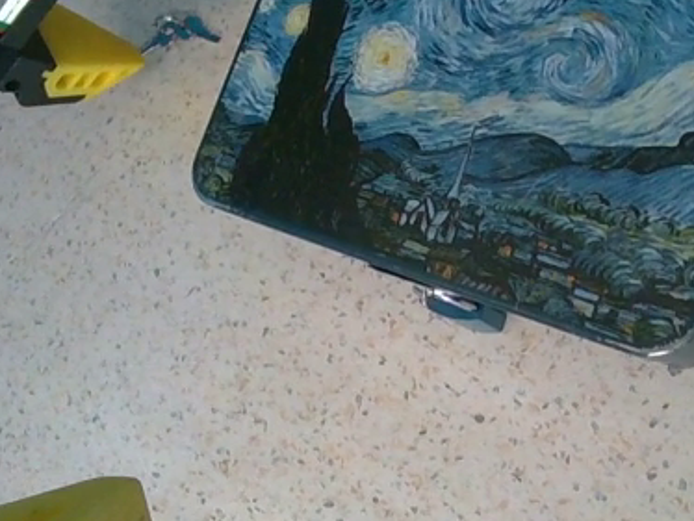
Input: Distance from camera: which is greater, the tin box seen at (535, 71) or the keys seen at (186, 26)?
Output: keys
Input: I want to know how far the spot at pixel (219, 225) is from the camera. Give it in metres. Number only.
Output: 0.347
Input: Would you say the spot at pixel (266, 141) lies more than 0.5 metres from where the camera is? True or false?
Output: false
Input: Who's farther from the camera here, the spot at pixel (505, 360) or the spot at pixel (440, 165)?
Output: spot at pixel (505, 360)
